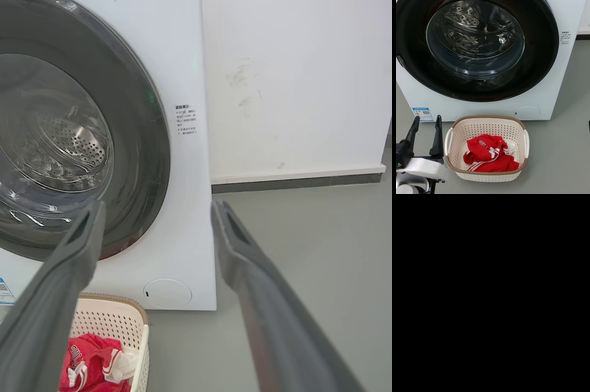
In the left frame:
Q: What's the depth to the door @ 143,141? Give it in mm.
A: That's 401 mm.
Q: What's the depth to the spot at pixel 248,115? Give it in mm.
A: That's 1023 mm.
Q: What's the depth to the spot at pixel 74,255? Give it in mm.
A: That's 81 mm.
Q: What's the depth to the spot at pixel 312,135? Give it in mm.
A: That's 1065 mm.
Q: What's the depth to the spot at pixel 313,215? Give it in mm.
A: That's 1023 mm.
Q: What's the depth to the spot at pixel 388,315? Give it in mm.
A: That's 681 mm.
